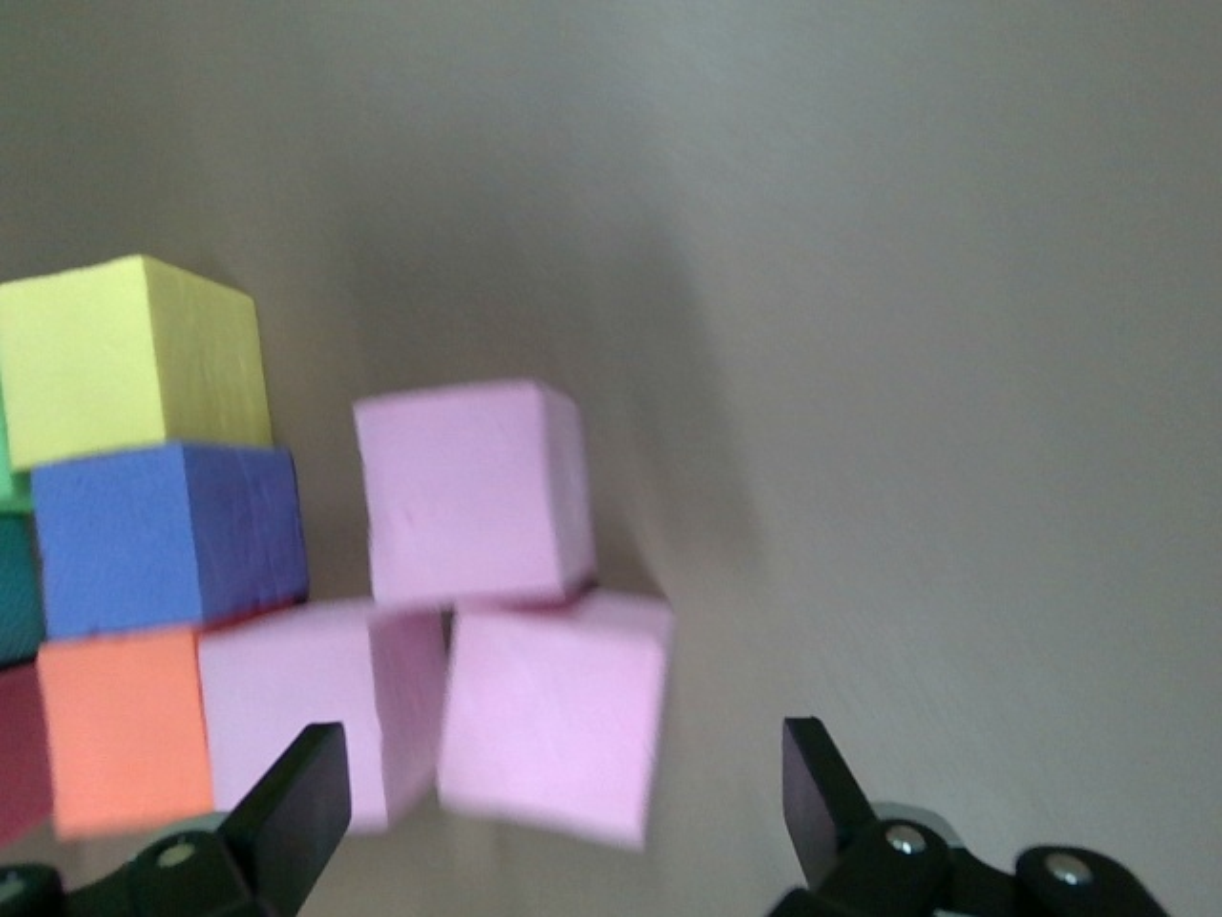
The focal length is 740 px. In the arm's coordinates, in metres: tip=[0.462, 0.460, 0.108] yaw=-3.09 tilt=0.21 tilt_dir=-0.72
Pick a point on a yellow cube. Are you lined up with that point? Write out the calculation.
Yellow cube: pixel (128, 352)
Going straight down, the gripper lands at: (602, 674)
Gap right in the image ≈ -0.156 m
Gap up in the image ≈ 0.100 m
Image right, in the arm's axes = (cos(yaw), sin(yaw)) = (cos(-3.09), sin(-3.09)) = (-0.999, -0.052)
Image up, in the arm's axes = (-sin(yaw), cos(yaw)) = (0.052, -0.999)
Move = gap right × image right + gap up × image up = -0.156 × (-0.999, -0.052) + 0.100 × (0.052, -0.999) = (0.161, -0.092) m
New position = tip + move = (0.462, 0.460) + (0.161, -0.092) = (0.623, 0.368) m
Length of the move = √(0.161² + (-0.092)²) = 0.185 m
Lined up (within 0.02 m)? 0.185 ≥ 0.02, so no
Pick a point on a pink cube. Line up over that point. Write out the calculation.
Pink cube: pixel (358, 663)
Going straight down, the gripper lands at: (602, 674)
Gap right in the image ≈ -0.075 m
Gap up in the image ≈ 0.001 m
Image right, in the arm's axes = (cos(yaw), sin(yaw)) = (cos(-3.09), sin(-3.09)) = (-0.999, -0.052)
Image up, in the arm's axes = (-sin(yaw), cos(yaw)) = (0.052, -0.999)
Move = gap right × image right + gap up × image up = -0.075 × (-0.999, -0.052) + 0.001 × (0.052, -0.999) = (0.075, 0.003) m
New position = tip + move = (0.462, 0.460) + (0.075, 0.003) = (0.537, 0.463) m
Length of the move = √(0.075² + 0.003²) = 0.075 m
Lined up to begin with (within 0.02 m)? 0.075 ≥ 0.02, so no
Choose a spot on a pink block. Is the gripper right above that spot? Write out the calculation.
Pink block: pixel (554, 707)
Going straight down, the gripper lands at: (602, 674)
Gap right in the image ≈ -0.014 m
Gap up in the image ≈ -0.010 m
Image right, in the arm's axes = (cos(yaw), sin(yaw)) = (cos(-3.09), sin(-3.09)) = (-0.999, -0.052)
Image up, in the arm's axes = (-sin(yaw), cos(yaw)) = (0.052, -0.999)
Move = gap right × image right + gap up × image up = -0.014 × (-0.999, -0.052) + (-0.010) × (0.052, -0.999) = (0.013, 0.011) m
New position = tip + move = (0.462, 0.460) + (0.013, 0.011) = (0.475, 0.471) m
Length of the move = √(0.013² + 0.011²) = 0.017 m
Lined up (within 0.02 m)? 0.017 < 0.02, so yes
